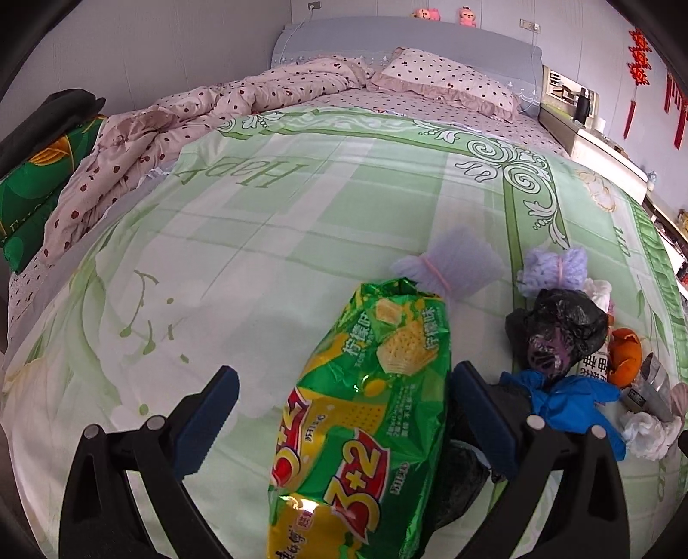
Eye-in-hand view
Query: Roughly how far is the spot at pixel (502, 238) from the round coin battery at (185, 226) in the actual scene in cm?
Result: not in view
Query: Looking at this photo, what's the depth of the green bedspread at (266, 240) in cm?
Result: 26.0
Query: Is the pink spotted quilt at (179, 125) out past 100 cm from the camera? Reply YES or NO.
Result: NO
